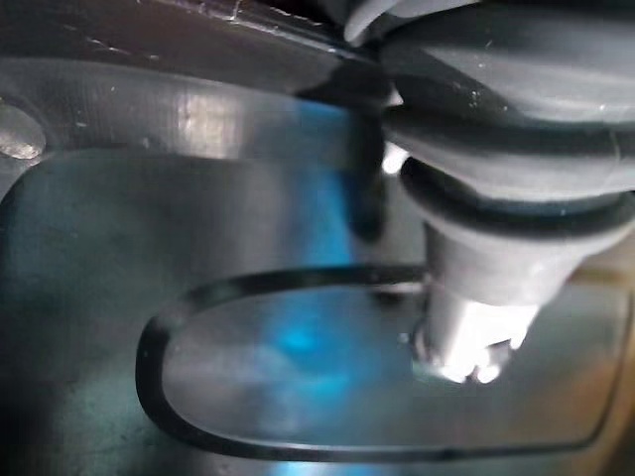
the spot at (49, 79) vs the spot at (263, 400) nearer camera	The spot at (49, 79).
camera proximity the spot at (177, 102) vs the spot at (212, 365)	The spot at (177, 102).
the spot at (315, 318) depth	10 centimetres.
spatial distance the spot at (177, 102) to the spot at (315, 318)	7 centimetres.
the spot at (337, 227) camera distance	10 centimetres.
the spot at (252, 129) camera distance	8 centimetres.
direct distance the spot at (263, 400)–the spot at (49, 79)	10 centimetres.
